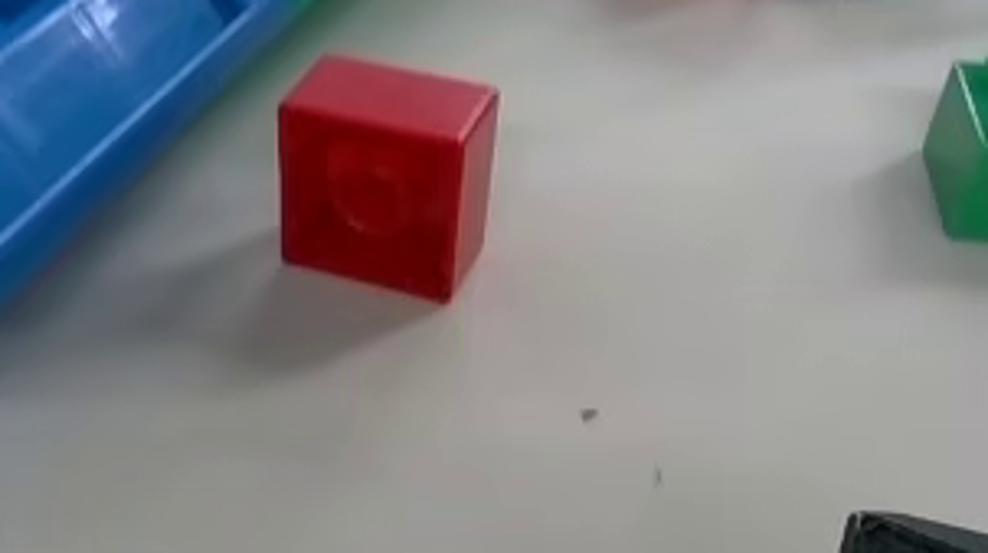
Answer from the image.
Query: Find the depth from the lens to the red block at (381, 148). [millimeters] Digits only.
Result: 204
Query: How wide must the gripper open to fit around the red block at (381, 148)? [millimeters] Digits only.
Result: 34
